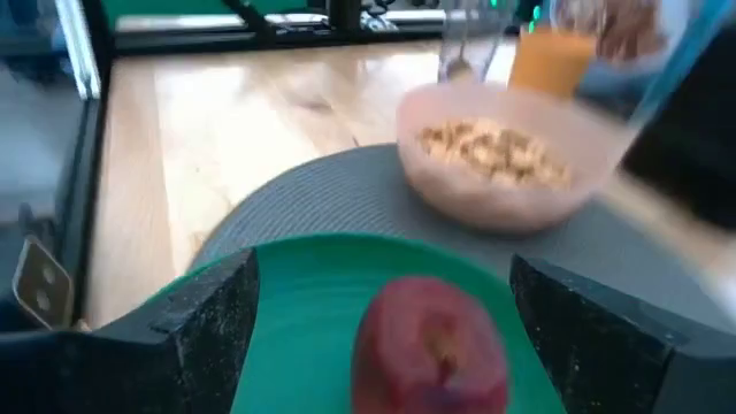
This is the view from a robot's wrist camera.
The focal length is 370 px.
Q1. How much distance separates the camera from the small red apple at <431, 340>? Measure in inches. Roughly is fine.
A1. roughly 5 in

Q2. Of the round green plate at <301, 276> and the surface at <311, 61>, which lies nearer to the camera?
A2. the round green plate at <301, 276>

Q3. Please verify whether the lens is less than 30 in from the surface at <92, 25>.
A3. yes

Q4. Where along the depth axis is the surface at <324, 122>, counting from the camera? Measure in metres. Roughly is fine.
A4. roughly 0.42 m

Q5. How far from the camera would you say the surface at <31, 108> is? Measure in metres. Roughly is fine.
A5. roughly 0.41 m

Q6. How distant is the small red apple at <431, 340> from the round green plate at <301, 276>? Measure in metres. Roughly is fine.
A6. roughly 0.11 m

